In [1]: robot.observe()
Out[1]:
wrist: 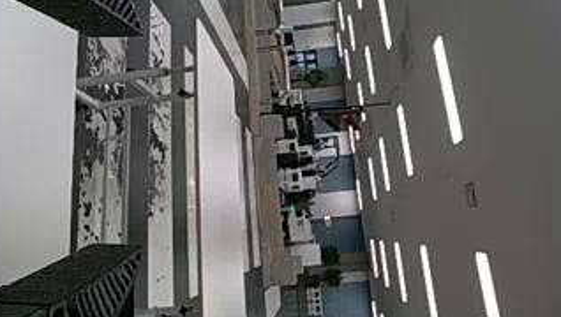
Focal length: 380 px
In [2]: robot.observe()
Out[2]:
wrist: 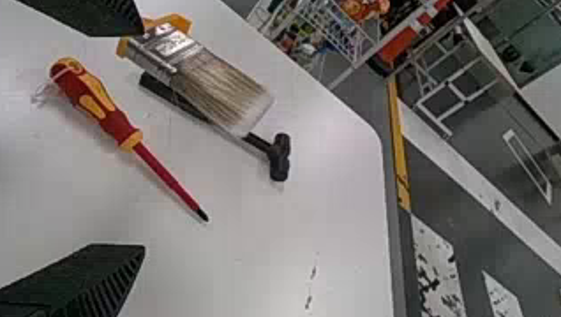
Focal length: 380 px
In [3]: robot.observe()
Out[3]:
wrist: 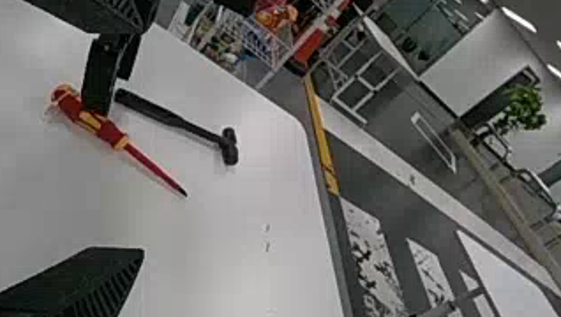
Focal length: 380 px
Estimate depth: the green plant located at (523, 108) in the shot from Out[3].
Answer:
22.5 ft.
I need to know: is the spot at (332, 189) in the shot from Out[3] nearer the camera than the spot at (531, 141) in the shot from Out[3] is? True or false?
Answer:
True.
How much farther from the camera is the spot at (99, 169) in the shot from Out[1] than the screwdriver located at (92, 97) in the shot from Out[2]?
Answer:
5.4 ft.
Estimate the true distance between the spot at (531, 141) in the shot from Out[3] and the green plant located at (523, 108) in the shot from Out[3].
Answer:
2.6 ft.
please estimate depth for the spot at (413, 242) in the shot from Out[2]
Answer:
6.9 ft.
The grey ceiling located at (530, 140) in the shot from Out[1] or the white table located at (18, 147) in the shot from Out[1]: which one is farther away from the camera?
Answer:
The grey ceiling.
